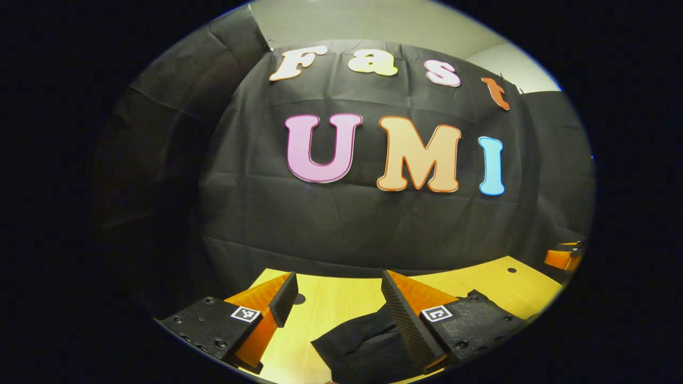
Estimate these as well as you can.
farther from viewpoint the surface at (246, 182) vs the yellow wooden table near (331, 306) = The surface at (246, 182)
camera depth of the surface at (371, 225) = 605 mm
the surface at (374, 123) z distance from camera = 575 mm
